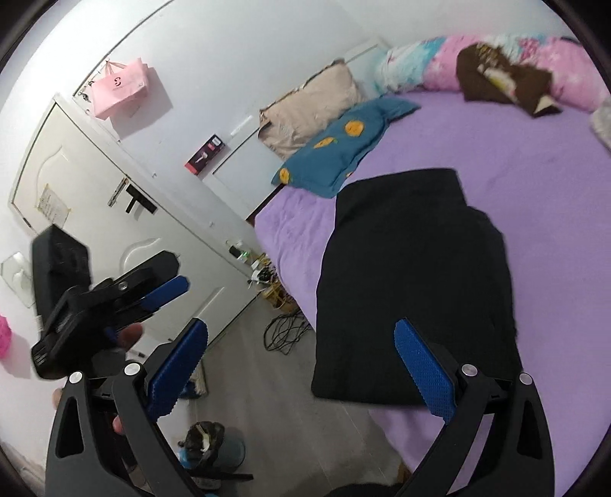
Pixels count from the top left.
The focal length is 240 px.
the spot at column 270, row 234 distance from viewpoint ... 101.9 centimetres
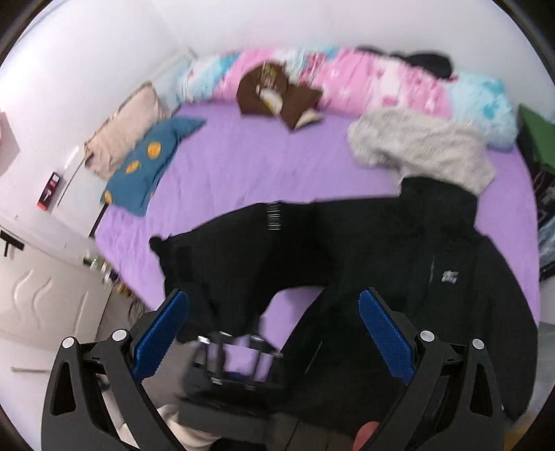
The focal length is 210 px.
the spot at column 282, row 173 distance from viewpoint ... 74.6 centimetres
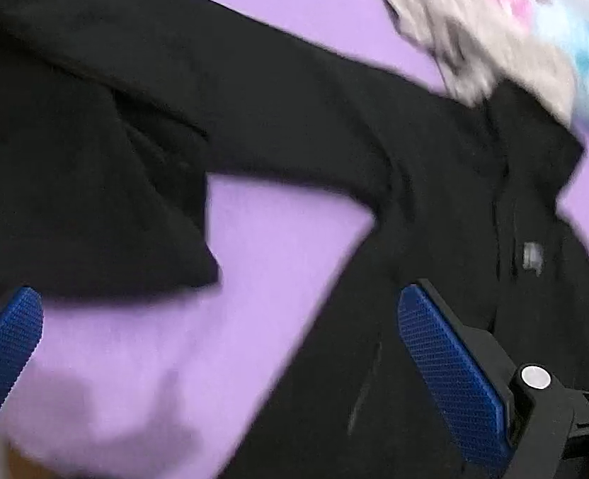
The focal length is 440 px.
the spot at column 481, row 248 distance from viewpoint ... 56.5 centimetres
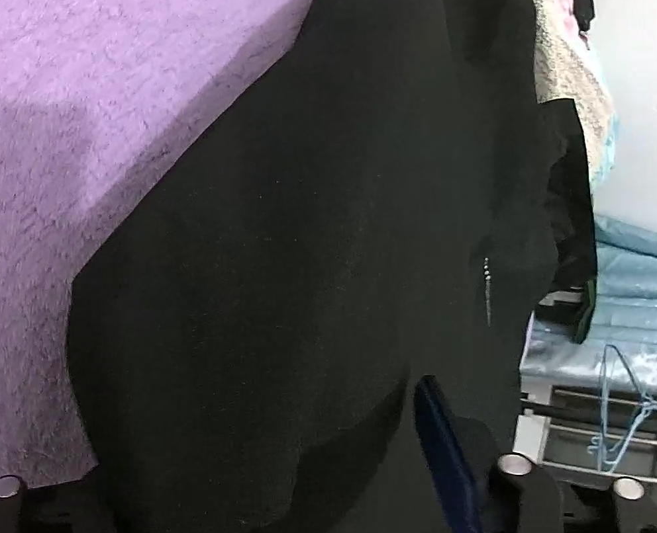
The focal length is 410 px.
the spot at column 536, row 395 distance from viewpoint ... 116.0 centimetres
